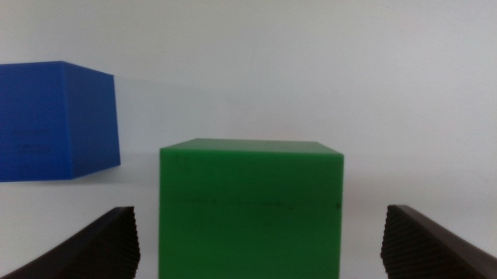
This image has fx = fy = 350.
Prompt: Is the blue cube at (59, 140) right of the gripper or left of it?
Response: left

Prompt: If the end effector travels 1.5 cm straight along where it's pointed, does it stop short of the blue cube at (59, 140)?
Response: yep

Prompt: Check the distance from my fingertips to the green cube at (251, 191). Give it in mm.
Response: 21 mm

